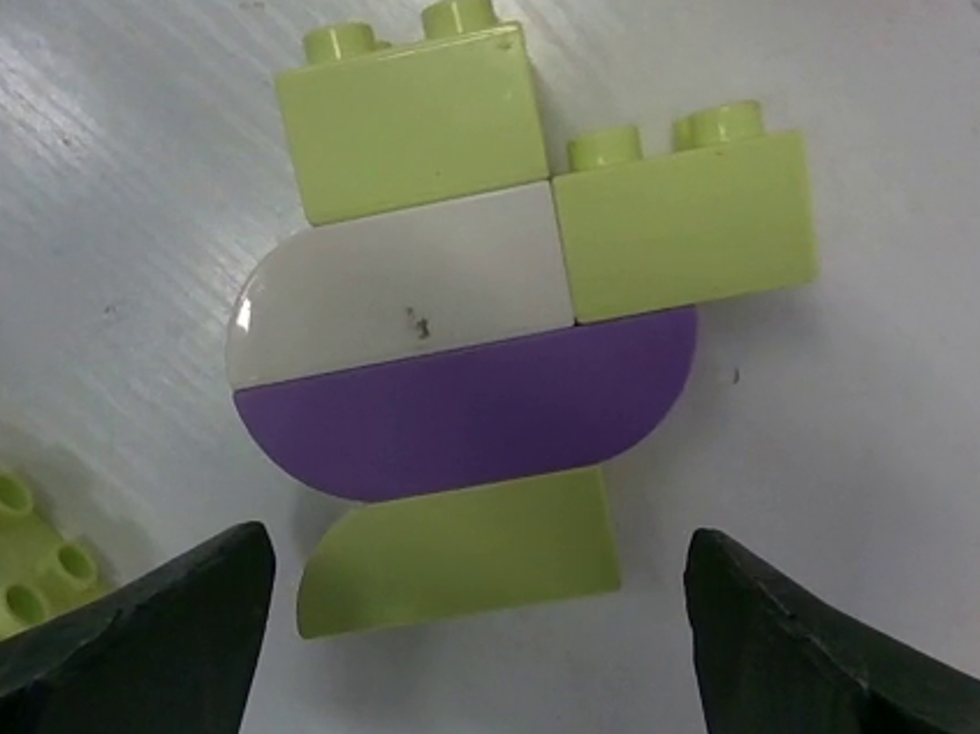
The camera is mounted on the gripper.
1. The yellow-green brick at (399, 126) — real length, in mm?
31 millimeters.
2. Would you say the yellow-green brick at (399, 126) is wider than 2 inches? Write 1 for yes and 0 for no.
0
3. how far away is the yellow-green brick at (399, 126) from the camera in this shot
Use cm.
The yellow-green brick at (399, 126) sits about 11.1 centimeters away.
